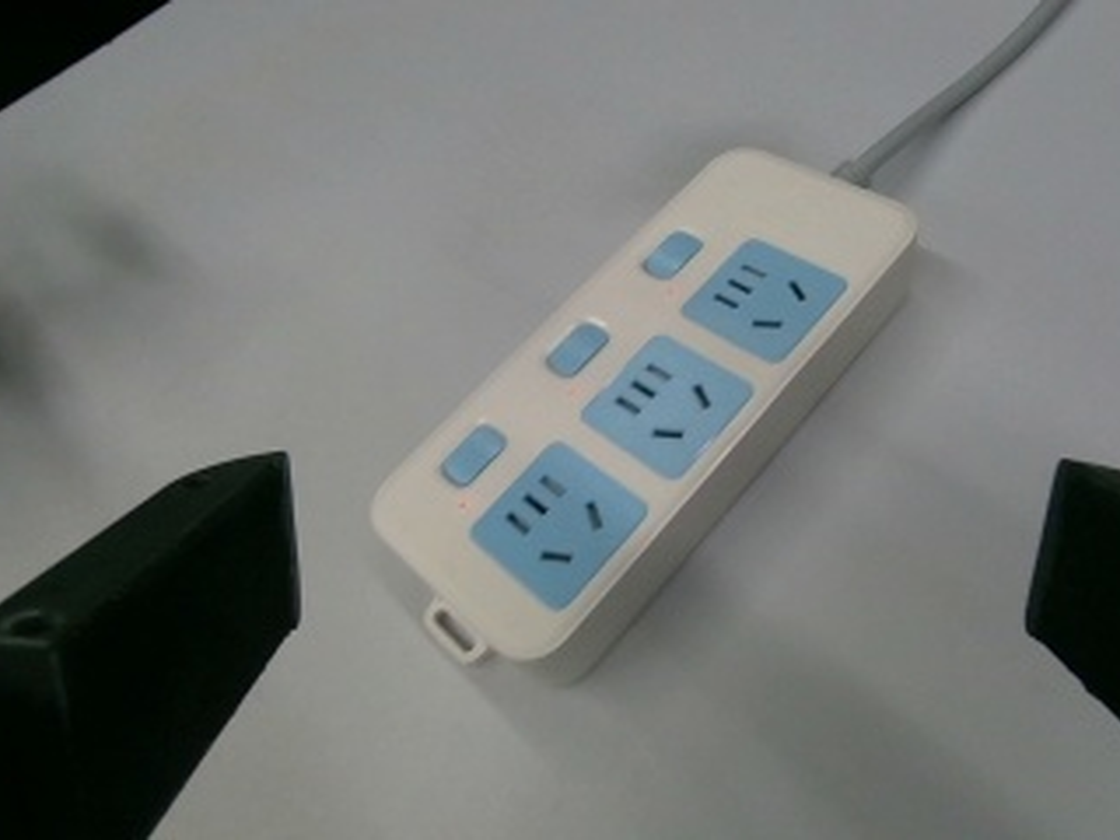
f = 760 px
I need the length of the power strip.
Roughly 0.175 metres at its longest.
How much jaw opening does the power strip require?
I'd estimate 0.074 metres.
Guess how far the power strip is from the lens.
Maybe 0.193 metres.
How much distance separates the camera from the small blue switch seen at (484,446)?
I'd estimate 0.207 metres.
